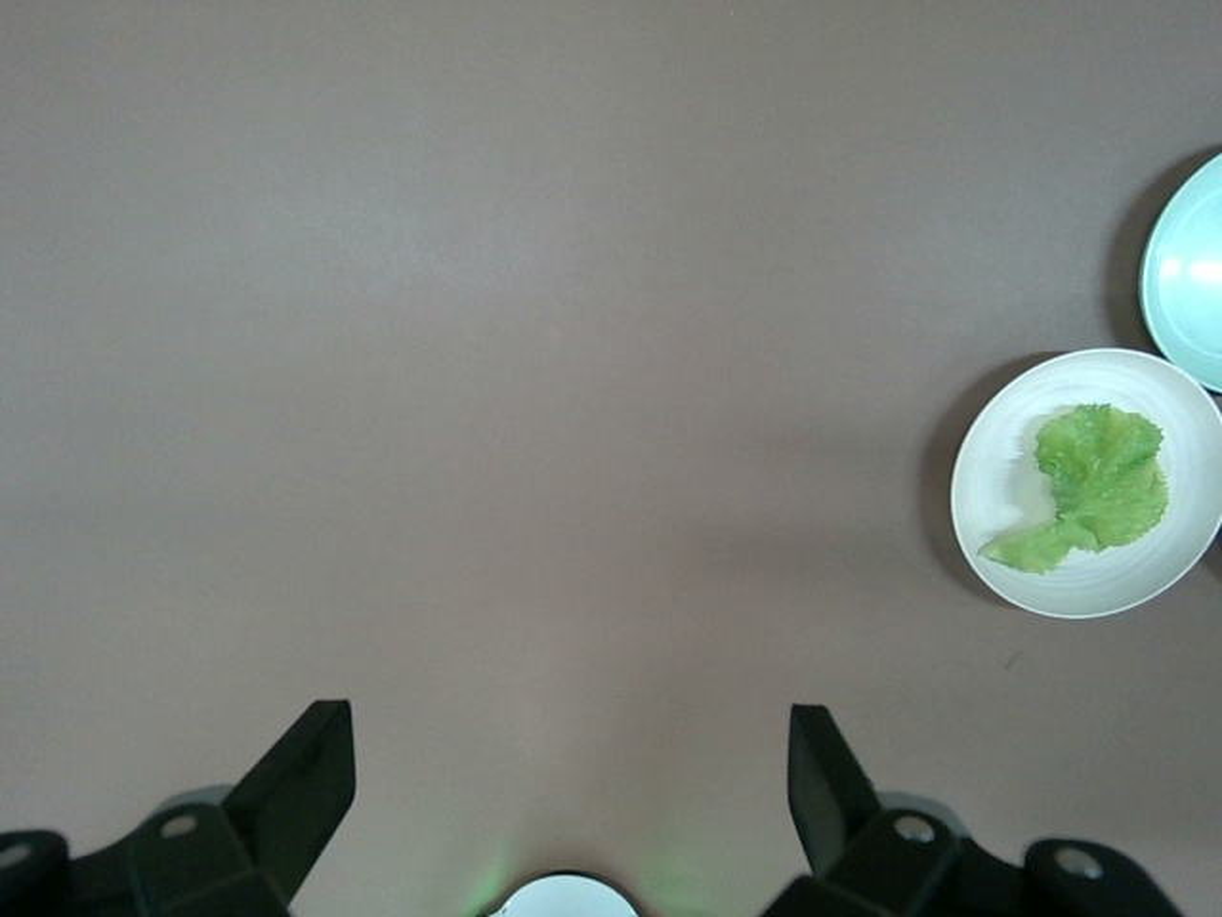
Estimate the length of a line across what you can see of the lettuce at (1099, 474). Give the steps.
Physical size ≈ 14.2 cm
Edges: (1053, 569), (1130, 413)
Size in pixels = √((1130 − 1053)² + (569 − 413)²) = 174 px
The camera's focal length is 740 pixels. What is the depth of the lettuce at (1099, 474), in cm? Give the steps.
Distance = focal length × physical size ÷ size in pixels = 740 × 14.2 ÷ 174 = 60.4 cm
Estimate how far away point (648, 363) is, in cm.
61.8
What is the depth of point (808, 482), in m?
0.634
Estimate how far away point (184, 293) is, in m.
0.619
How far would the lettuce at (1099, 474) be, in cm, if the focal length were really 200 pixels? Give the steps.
Distance = focal length × physical size ÷ size in pixels = 200 × 14.2 ÷ 174 = 16.3 cm
